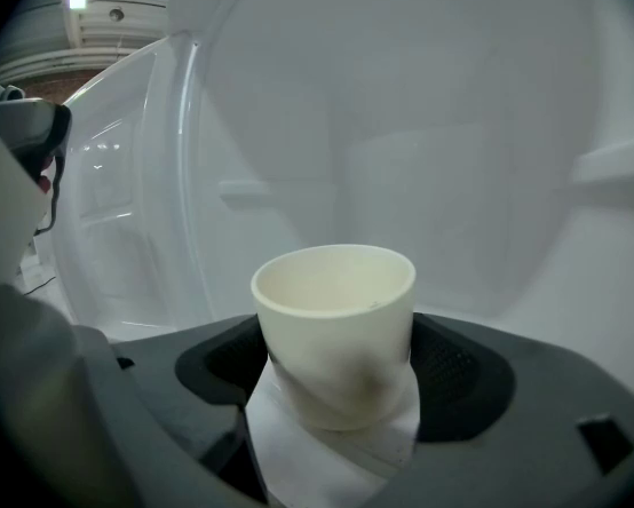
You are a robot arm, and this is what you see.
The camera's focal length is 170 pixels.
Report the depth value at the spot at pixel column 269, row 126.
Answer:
5.8 inches
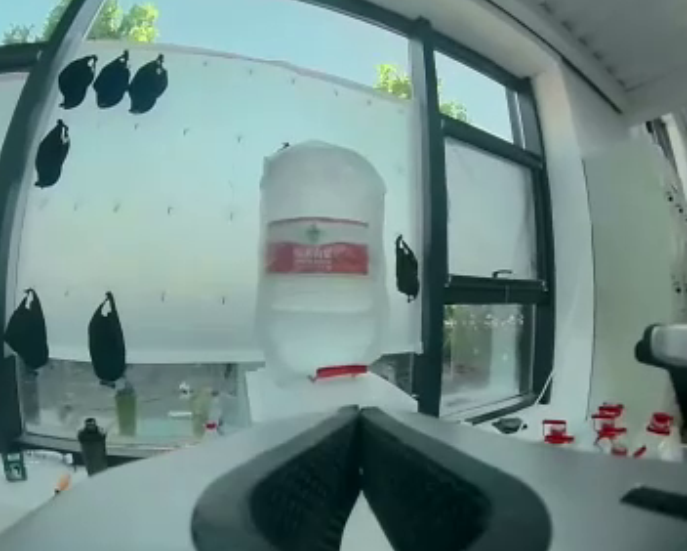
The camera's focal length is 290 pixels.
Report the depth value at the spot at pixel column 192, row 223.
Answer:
40.7 inches
